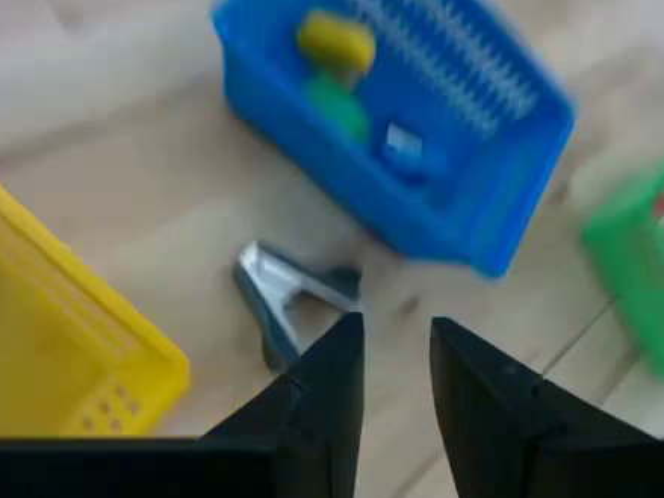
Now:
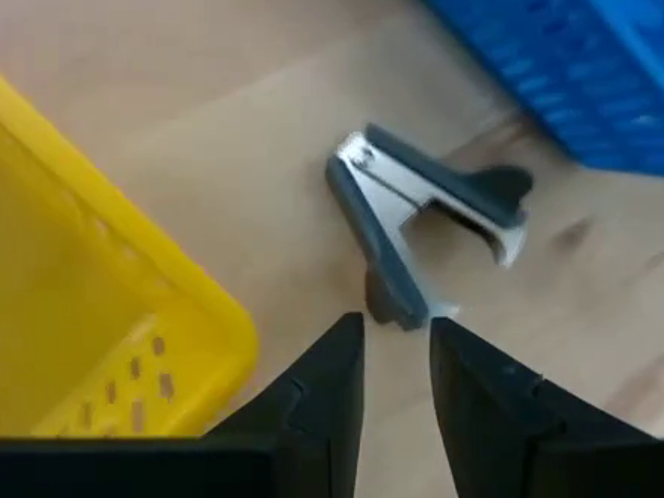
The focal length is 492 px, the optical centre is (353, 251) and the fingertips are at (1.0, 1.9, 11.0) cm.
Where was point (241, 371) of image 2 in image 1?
[180, 393]
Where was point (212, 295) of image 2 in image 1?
[165, 348]
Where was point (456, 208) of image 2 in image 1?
[316, 293]
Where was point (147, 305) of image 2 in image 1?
[108, 367]
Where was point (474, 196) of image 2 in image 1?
[328, 283]
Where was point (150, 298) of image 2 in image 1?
[111, 362]
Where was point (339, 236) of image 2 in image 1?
[242, 316]
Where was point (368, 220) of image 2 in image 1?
[260, 303]
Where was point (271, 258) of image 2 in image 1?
[196, 333]
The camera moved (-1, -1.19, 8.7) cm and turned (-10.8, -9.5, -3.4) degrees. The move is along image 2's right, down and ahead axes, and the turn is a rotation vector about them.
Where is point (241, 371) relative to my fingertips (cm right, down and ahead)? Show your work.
In image 1: (180, 393)
Lens distortion: small
Corrected for the turn = (180, 393) rotated by (10.8, 9.5, 3.4) degrees = (267, 285)
Shift in y = 285 - 371 = -86 px
Pixels from centre = 285 - 251 = 34 px
Depth = (focal length * move down - pixels from centre * move ahead) / shift = (492 * (-1.19) - 34 * 8.7) / (-86) = (-585.48 - 295.8) / (-86) = -881.28 / (-86) = 10.2 cm
Right of the camera = (x - centre x) * depth / focal length = (241 - 353) * 10.2 / 492 = -2.3 cm
Down from the camera = (y - centre y) * depth / focal length = (371 - 251) * 10.2 / 492 = 2.5 cm
From the fingertips = (right, down, depth) - fingertips = (-2.3, 2.5, 10.2) - (1.0, 1.9, 11.0) = (-3.3, 0.6, -0.8) cm
Would closing now pinch that exact spot? maybe
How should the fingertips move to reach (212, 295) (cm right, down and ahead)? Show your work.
In image 1: (165, 348)
Lens distortion: small
Corrected for the turn = (165, 348) rotated by (10.8, 9.5, 3.4) degrees = (254, 243)
Shift in y = 243 - 295 = -52 px
Pixels from centre = 243 - 251 = -8 px
Depth = (focal length * move down - pixels from centre * move ahead) / shift = (492 * (-1.19) - (-8) * 8.7) / (-52) = (-585.48 - (-69.6)) / (-52) = -515.88 / (-52) = 9.9 cm
Right of the camera = (x - centre x) * depth / focal length = (212 - 353) * 9.9 / 492 = -2.8 cm
Down from the camera = (y - centre y) * depth / focal length = (295 - 251) * 9.9 / 492 = 0.9 cm
From the fingertips = (right, down, depth) - fingertips = (-2.8, 0.9, 9.9) - (1.0, 1.9, 11.0) = (-3.8, -1.0, -1.1) cm
Would closing now pinch that exact spot? maybe
